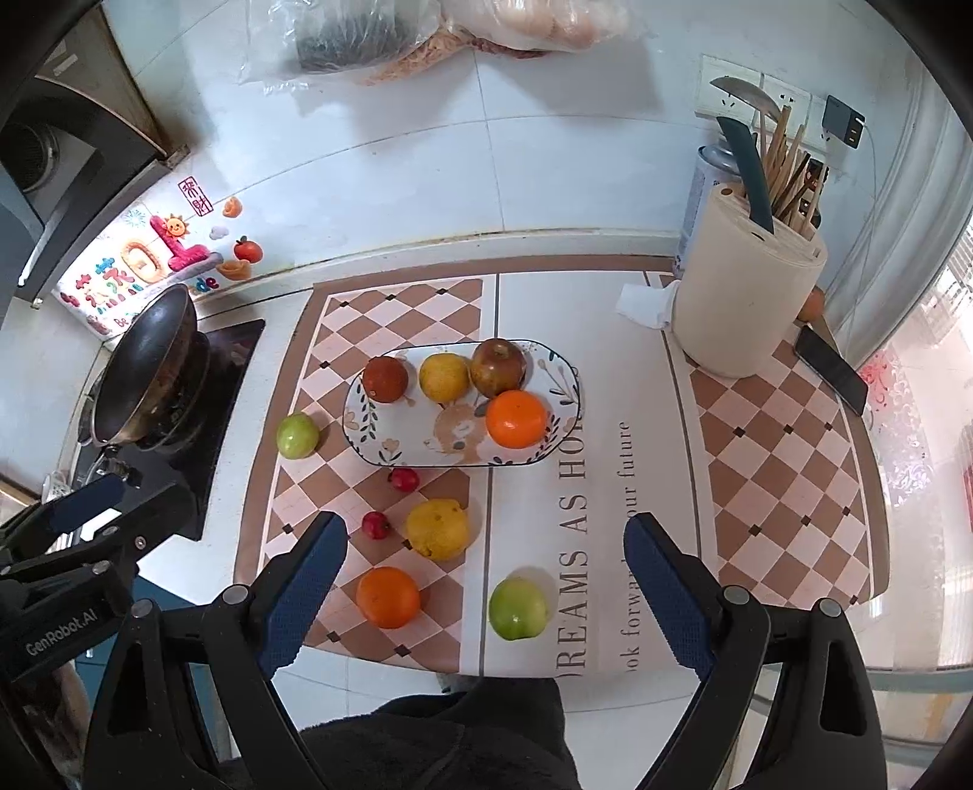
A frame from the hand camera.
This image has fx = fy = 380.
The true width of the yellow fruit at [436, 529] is 62mm.
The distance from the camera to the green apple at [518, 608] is 298mm.
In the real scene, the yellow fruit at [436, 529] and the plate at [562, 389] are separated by 208mm, point to point.
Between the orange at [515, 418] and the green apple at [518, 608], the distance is 181mm.
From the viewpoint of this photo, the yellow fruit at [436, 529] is 329mm away.
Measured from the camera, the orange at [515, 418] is 369mm away.
